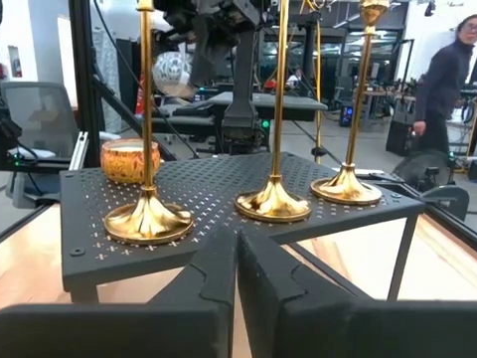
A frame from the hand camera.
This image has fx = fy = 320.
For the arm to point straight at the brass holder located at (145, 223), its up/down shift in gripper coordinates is 5 cm down.
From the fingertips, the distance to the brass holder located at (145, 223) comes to 13 cm.
